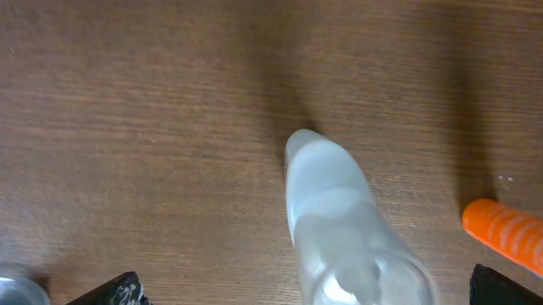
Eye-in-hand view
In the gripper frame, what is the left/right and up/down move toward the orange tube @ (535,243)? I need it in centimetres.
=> You'd move 12.0 cm right and 2.5 cm down.
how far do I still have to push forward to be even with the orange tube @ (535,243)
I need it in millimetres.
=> About 57 mm, forward only.
